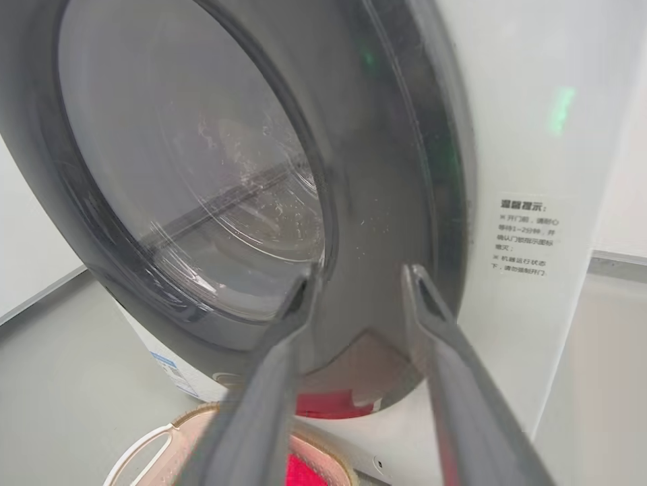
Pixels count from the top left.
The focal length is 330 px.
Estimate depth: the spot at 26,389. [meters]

~0.740 meters.

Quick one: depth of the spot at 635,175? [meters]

~0.567 meters.

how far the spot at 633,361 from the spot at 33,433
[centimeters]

~113.4 centimeters.

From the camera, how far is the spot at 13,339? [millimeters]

~921 millimeters.

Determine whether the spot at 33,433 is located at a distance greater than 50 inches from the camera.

No.

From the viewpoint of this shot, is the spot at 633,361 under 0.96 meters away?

Yes.

